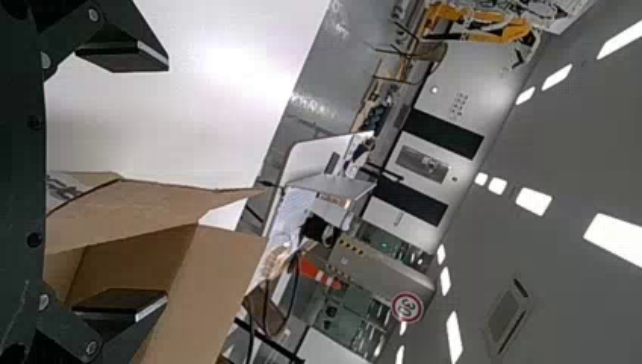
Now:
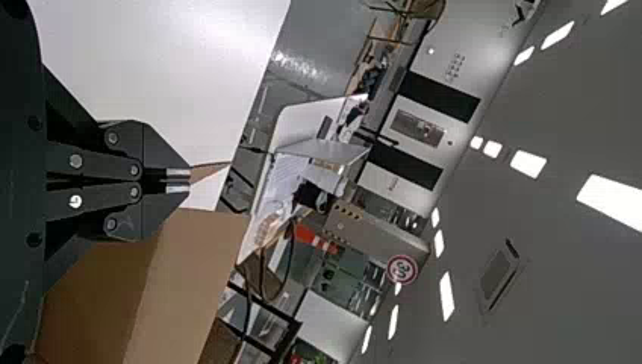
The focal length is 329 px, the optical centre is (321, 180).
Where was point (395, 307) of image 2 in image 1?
[401, 347]
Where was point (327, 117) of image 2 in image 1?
[335, 153]
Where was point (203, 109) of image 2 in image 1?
[228, 148]
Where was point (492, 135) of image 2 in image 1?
[497, 172]
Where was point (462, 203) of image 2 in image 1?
[468, 240]
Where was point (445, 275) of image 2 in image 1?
[452, 314]
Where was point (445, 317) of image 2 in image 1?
[453, 360]
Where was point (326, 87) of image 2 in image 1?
[332, 123]
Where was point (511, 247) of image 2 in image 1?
[519, 287]
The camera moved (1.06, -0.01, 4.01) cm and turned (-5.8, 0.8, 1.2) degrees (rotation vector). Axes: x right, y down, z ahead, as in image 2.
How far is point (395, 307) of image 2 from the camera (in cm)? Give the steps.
In image 1: (401, 347)
Lens distortion: small
Corrected for the turn = (401, 347) rotated by (5.8, -0.8, -1.2) degrees = (396, 305)
Disparity in y = 305 − 307 = -2 px, too small to triangulate
Depth by eye ≈ 862.9 cm
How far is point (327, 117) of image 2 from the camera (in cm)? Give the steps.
In image 1: (335, 153)
Lens distortion: small
Corrected for the turn = (335, 153) rotated by (5.8, -0.8, -1.2) degrees = (330, 119)
Disparity in x = 330 − 327 = 3 px, too small to triangulate
Depth by eye ≈ 138.9 cm
